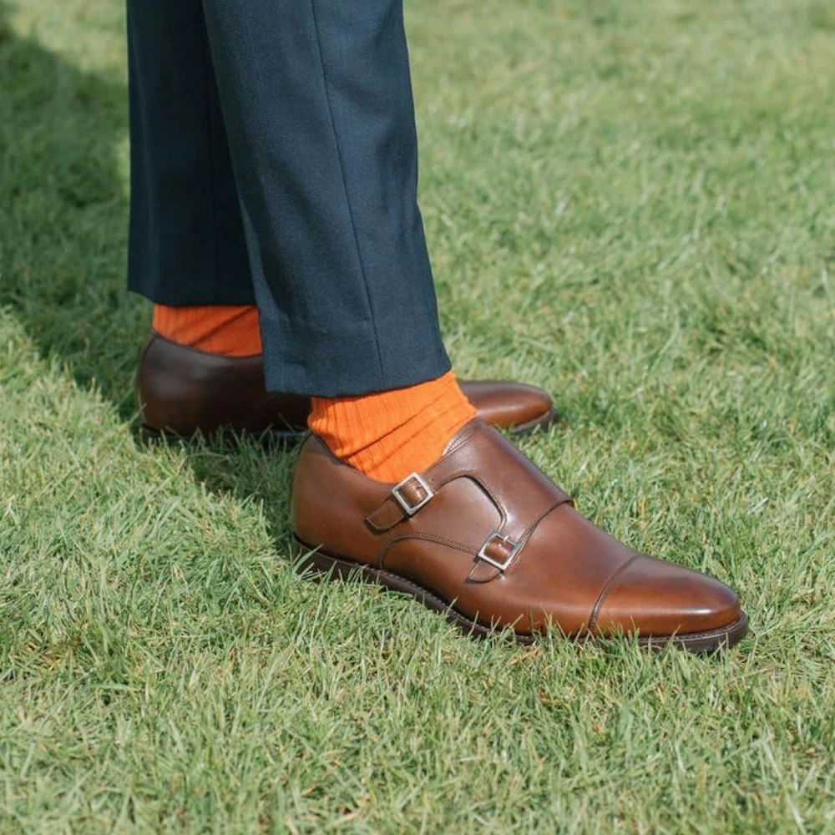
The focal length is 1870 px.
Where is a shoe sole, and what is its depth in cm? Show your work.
Location: (481, 630)
Endpoints: (301, 567), (738, 640)
Span in pixels = √((738 − 301)² + (640 − 567)²) = 443 px
True span ≈ 27.4 cm
Distance = focal length × true span / span in pixels = 1870 × 27.4 / 443 = 115.7 cm
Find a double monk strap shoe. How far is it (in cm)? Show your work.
Location: (499, 550)
Endpoints: (296, 487), (746, 627)
Span in pixels = √((746 − 296)² + (627 − 487)²) = 471 px
True span ≈ 28.7 cm
Distance = focal length × true span / span in pixels = 1870 × 28.7 / 471 = 113.9 cm
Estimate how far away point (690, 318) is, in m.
1.590
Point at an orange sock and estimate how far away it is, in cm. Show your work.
Location: (392, 427)
Endpoints: (322, 438), (474, 412)
Span in pixels = √((474 − 322)² + (438 − 412)²) = 154 px
True span ≈ 9.5 cm
Distance = focal length × true span / span in pixels = 1870 × 9.5 / 154 = 115.4 cm
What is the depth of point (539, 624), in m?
1.119
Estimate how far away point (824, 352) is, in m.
1.518
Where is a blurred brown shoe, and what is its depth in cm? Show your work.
Location: (256, 411)
Endpoints: (136, 387), (554, 411)
Span in pixels = √((554 − 136)² + (411 − 387)²) = 419 px
True span ≈ 29.9 cm
Distance = focal length × true span / span in pixels = 1870 × 29.9 / 419 = 133.4 cm
